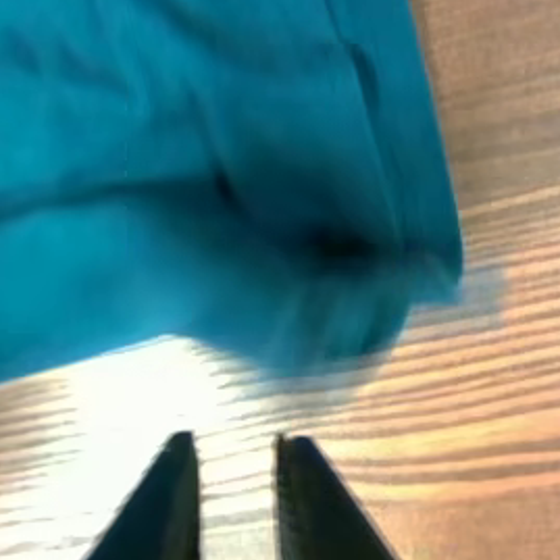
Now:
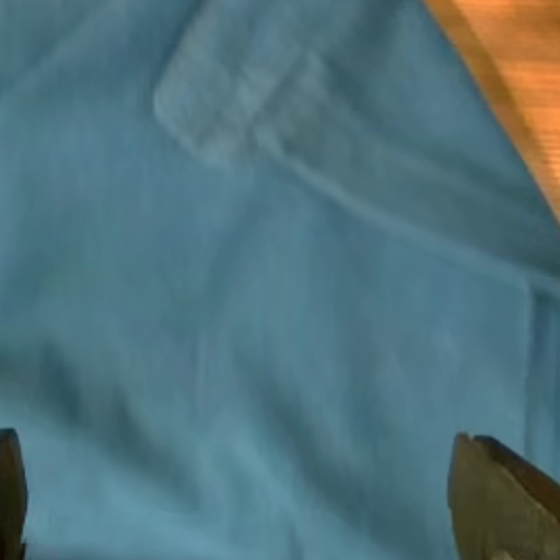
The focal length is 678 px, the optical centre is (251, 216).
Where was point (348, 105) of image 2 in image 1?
out of view
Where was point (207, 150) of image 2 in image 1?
out of view
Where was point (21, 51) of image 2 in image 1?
out of view
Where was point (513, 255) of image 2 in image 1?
out of view
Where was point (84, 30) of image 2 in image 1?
out of view
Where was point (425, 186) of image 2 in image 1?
out of view
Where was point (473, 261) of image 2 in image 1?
out of view
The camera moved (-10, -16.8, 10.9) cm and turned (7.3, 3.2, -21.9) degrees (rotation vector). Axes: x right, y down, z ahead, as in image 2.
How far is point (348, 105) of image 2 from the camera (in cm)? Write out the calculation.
Match in image 1: out of view, so can't triangulate
Estimated depth ≈ 19.3 cm
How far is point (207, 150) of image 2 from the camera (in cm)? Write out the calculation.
Match in image 1: out of view, so can't triangulate
Estimated depth ≈ 20.4 cm
